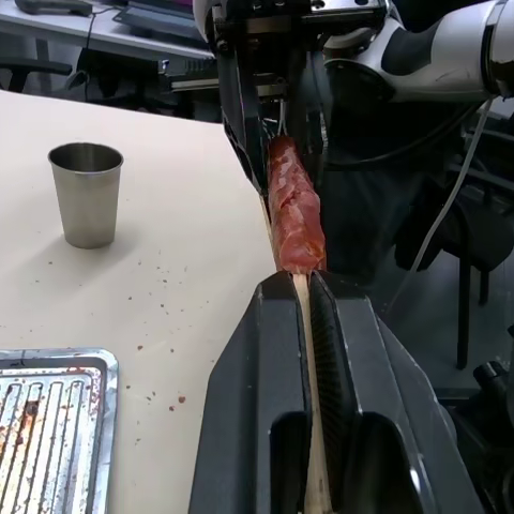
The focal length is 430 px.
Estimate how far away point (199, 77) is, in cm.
22.4
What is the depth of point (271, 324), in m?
0.072
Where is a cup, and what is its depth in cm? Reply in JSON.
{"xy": [86, 195], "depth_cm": 34.5}
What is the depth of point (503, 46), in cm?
28.0
